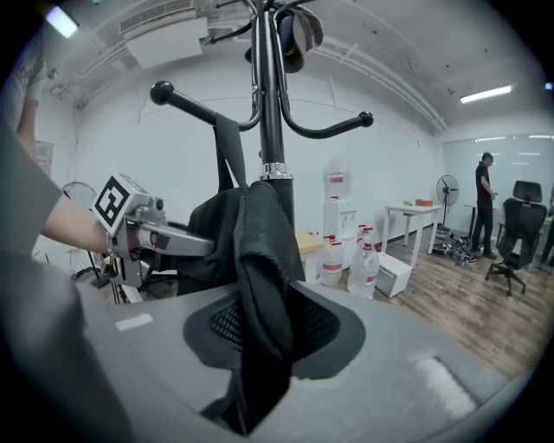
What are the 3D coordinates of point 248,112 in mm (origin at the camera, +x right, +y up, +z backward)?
(-323, 1158, -1173)

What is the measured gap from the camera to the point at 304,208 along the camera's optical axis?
149.2 cm

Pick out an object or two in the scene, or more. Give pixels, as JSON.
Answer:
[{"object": "water bottles", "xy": [363, 265]}]

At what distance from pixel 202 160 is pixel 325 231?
5.296 feet

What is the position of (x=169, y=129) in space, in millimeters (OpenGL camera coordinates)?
(-1201, 988, -1027)

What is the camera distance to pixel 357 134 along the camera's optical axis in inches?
57.44

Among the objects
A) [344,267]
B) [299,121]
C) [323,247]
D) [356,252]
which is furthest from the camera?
[344,267]

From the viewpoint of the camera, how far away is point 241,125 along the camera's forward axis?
0.133m

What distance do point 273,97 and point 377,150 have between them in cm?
226.1

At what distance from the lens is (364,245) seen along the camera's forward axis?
1.003 metres

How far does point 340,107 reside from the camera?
1.348m

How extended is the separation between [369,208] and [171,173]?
2556 mm

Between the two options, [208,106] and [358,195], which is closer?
[208,106]

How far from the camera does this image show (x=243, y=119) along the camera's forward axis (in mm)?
1183

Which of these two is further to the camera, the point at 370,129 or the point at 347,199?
the point at 370,129

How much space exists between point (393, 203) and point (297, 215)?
1.785 meters

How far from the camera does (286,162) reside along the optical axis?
1359mm

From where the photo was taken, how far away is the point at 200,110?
9.0 cm
